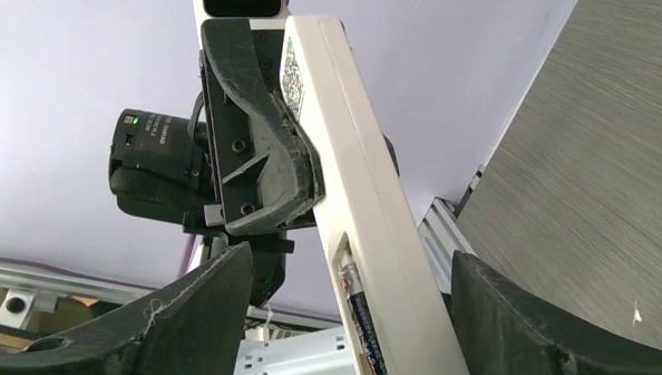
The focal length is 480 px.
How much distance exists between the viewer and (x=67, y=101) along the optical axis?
2.144 ft

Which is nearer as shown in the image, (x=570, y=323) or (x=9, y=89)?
(x=570, y=323)

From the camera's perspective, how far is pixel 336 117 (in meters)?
0.150

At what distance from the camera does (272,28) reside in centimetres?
26.3

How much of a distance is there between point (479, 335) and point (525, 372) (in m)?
0.029

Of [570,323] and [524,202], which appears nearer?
[570,323]

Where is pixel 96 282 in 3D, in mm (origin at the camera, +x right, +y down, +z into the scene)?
(-361, 148, 759)

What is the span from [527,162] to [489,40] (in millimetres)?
200

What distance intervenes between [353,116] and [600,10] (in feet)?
1.814

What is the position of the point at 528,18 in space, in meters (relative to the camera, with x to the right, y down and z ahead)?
(0.287, -0.244, 0.687)

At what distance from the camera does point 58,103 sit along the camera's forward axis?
25.75 inches

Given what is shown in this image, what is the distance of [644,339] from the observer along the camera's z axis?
0.402m

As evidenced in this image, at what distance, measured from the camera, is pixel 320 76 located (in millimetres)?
159

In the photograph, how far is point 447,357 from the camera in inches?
4.39

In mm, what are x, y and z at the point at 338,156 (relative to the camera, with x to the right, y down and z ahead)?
(2, -9, 141)

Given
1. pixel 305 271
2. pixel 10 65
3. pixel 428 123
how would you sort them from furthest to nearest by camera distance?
pixel 305 271 > pixel 428 123 > pixel 10 65

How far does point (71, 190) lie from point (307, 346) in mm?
434

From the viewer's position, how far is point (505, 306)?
0.093 meters

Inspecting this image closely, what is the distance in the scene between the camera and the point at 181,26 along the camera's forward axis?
631 millimetres

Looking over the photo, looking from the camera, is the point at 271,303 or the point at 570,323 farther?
the point at 271,303

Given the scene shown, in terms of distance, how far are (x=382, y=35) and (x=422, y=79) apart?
91 mm

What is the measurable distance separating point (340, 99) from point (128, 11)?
558 mm

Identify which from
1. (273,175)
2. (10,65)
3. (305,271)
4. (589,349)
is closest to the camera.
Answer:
(589,349)
